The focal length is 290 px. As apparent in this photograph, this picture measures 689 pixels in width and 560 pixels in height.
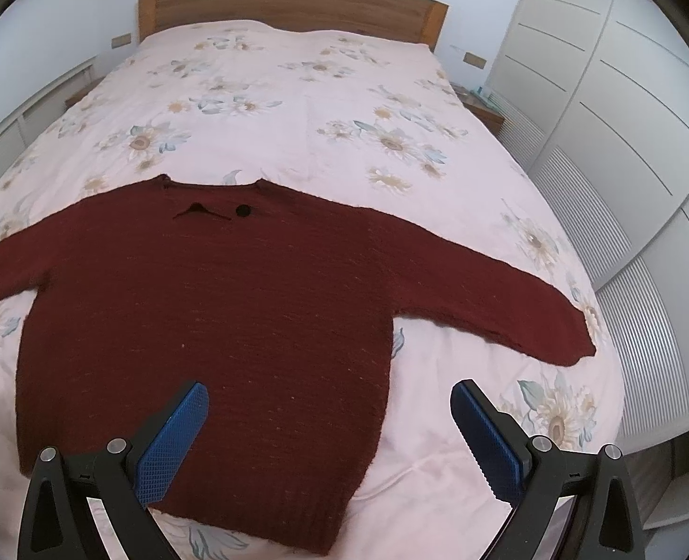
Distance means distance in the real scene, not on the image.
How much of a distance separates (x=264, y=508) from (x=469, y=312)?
0.326 meters

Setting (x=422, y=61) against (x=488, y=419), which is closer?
(x=488, y=419)

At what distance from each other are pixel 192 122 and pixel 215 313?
0.500 metres

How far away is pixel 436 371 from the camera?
30.8 centimetres

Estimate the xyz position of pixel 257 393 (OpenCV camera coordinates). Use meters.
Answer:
(-0.083, 0.108, 0.254)

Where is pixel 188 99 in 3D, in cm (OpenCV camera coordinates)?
(-42.0, -50.8, 60.2)

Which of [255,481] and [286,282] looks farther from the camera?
[286,282]

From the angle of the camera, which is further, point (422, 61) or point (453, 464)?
point (422, 61)

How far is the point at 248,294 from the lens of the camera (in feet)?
1.021

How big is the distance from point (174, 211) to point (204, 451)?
1.042 feet

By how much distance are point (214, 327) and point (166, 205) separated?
0.218m

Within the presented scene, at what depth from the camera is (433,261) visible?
0.388m

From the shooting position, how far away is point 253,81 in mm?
724

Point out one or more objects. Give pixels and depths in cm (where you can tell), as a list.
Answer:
- wooden headboard (290, 8)
- floral duvet (290, 98): 65.9 cm

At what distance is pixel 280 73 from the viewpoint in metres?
0.799

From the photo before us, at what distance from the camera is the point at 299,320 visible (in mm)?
306

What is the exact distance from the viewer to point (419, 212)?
1.505 feet

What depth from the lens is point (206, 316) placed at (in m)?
0.286
